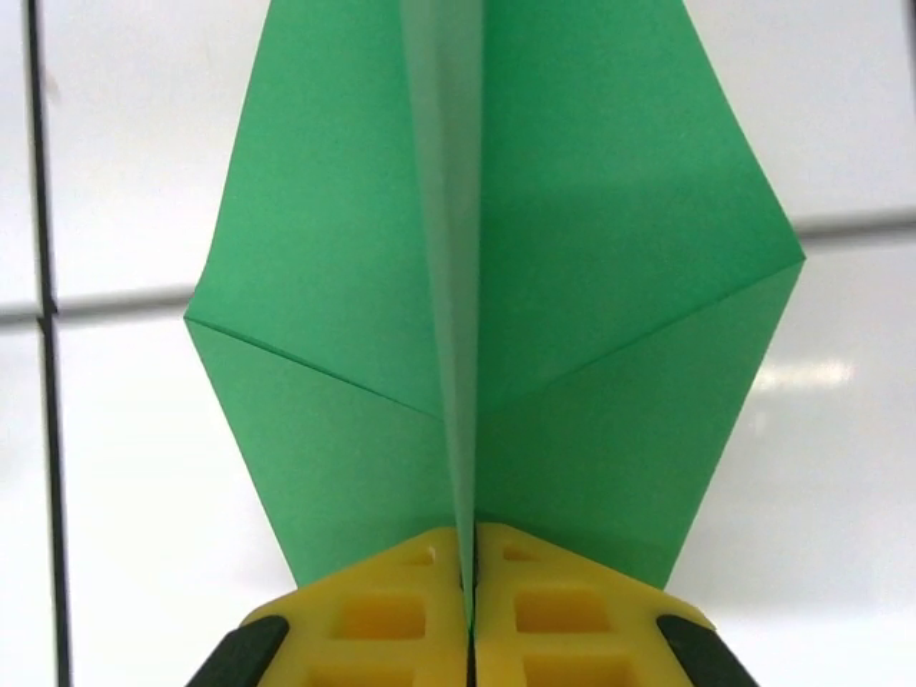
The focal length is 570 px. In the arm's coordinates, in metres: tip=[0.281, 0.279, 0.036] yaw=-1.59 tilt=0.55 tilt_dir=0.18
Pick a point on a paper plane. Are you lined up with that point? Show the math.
Paper plane: pixel (573, 286)
Spot straight below the gripper: (485, 518)
Gap right in the picture ≈ 0.018 m
Gap up in the picture ≈ 0.043 m
Picture right, in the arm's axes = (cos(yaw), sin(yaw)) = (cos(-1.59), sin(-1.59)) = (-0.019, -1.000)
Picture up, in the arm's axes = (-sin(yaw), cos(yaw)) = (1.000, -0.019)
Move = gap right × picture right + gap up × picture up = 0.018 × (-0.019, -1.000) + 0.043 × (1.000, -0.019) = (0.043, -0.019) m
Target = tip + move = (0.281, 0.279) + (0.043, -0.019) = (0.324, 0.260) m
Length of the move = √(0.043² + (-0.019)²) = 0.047 m
Lined up (within 0.02 m)? 0.047 ≥ 0.02, so no
